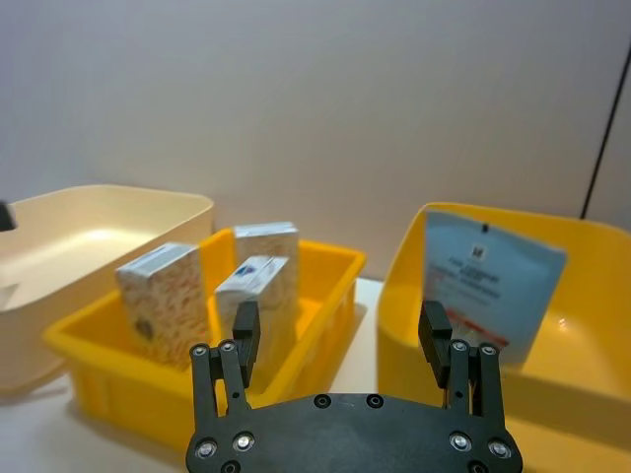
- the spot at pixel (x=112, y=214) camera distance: 614 mm
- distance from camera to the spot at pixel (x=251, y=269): 295 mm
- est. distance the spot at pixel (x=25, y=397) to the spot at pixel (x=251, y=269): 209 mm
